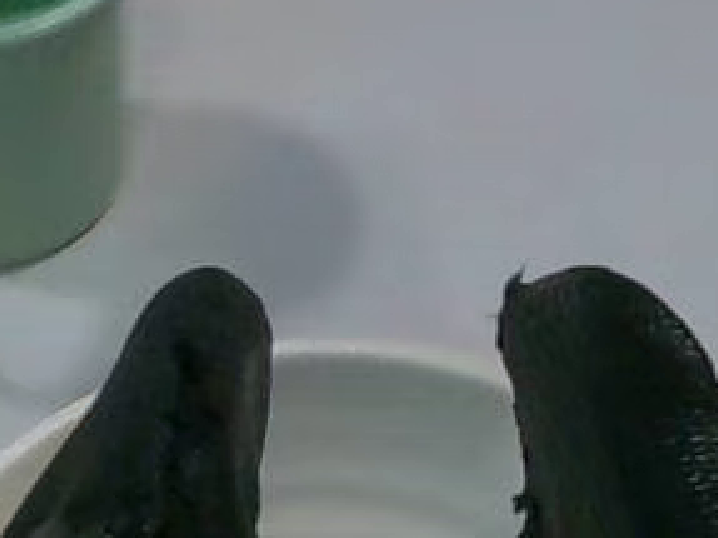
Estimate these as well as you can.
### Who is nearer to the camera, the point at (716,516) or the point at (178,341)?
It's the point at (716,516).

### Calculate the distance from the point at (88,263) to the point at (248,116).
It's about 79 millimeters.

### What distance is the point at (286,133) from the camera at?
Looks like 328 millimeters.

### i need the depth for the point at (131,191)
302 millimeters from the camera.

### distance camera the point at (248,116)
The camera is 330 millimeters from the point at (248,116).

